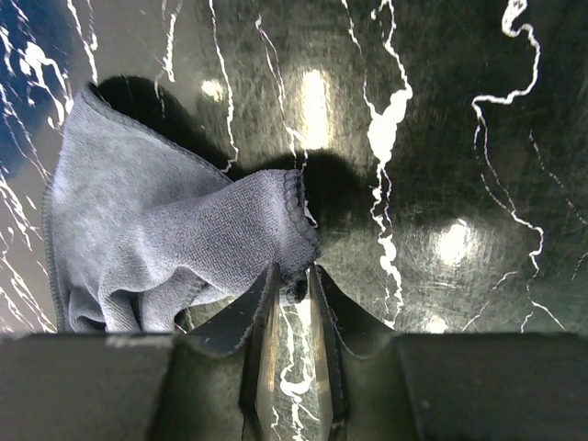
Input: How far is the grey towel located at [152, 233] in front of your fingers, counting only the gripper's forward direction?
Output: 3.0 cm in the pointing direction.
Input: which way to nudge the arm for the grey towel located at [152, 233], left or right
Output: It's left for the grey towel located at [152, 233].
